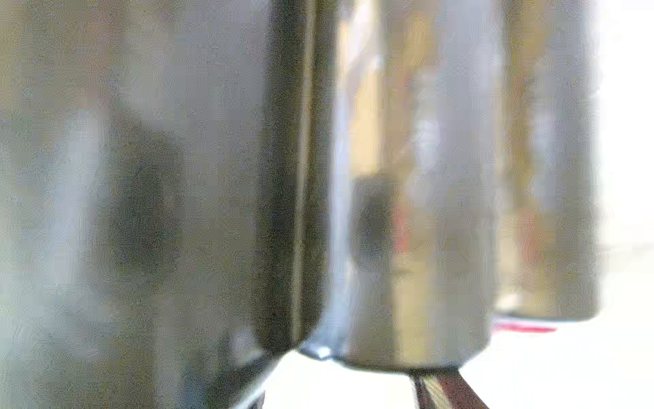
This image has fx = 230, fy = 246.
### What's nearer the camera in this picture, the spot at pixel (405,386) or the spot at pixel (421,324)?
spot at pixel (421,324)

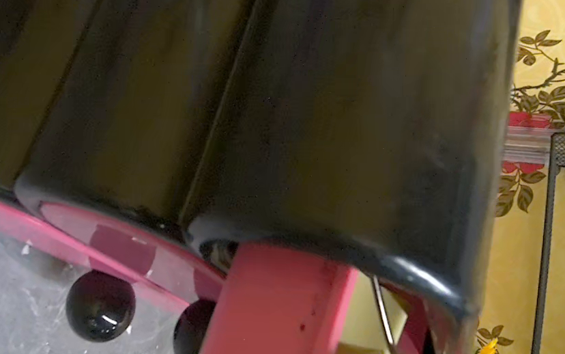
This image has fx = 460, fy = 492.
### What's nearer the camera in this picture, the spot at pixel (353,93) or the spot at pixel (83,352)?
spot at pixel (353,93)

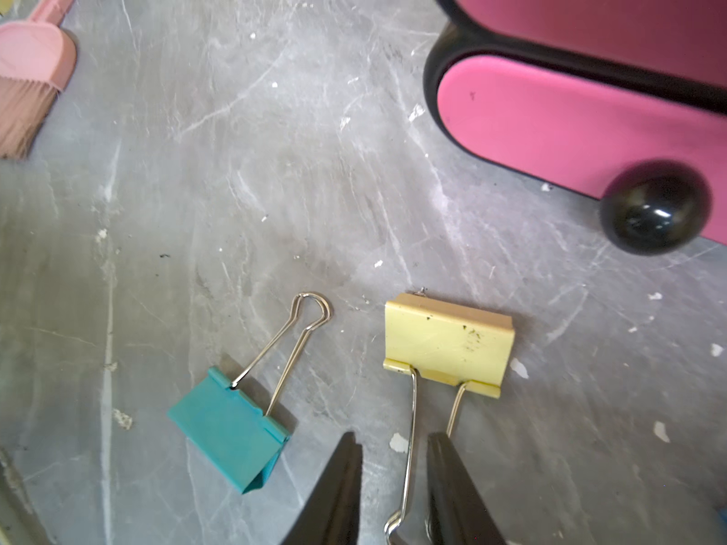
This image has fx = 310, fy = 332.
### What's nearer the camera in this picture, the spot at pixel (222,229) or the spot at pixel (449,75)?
spot at pixel (449,75)

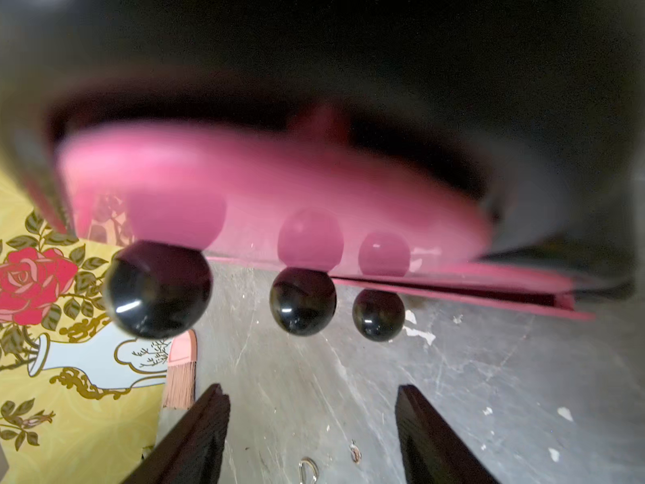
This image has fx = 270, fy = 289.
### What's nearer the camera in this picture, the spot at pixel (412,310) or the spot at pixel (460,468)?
spot at pixel (460,468)

